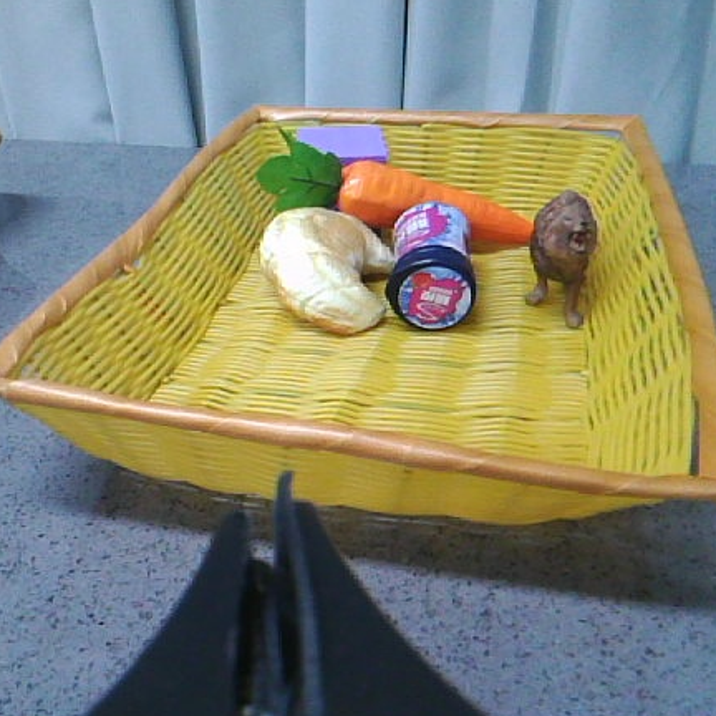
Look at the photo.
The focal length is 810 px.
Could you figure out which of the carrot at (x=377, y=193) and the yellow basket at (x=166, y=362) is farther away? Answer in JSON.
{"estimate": "carrot"}
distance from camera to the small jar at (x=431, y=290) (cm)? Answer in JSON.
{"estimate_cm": 45.2}
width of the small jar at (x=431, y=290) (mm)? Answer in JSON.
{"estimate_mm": 41}
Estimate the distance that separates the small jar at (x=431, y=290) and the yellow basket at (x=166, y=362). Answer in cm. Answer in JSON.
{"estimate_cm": 15.2}
